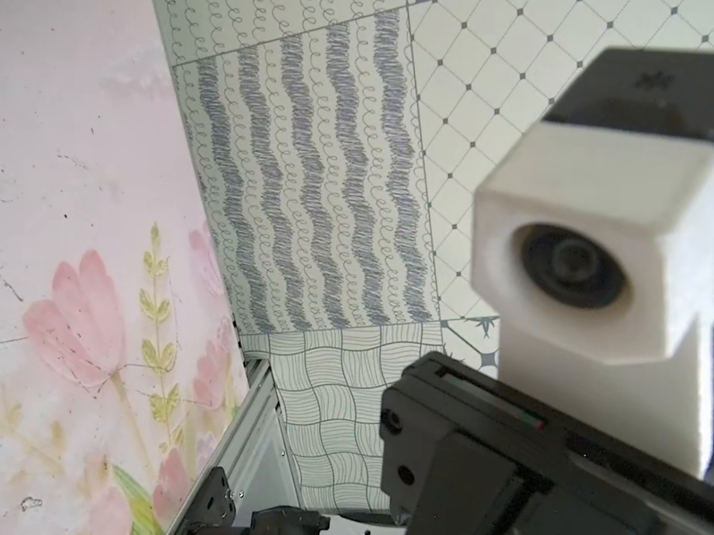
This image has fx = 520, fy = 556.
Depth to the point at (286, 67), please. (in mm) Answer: 642 mm
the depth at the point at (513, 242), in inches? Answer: 3.7 in
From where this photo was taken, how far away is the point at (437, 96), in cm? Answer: 62.7 cm
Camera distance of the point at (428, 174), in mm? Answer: 656 mm
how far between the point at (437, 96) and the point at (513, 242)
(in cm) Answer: 56.4 cm
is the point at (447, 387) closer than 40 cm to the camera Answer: yes
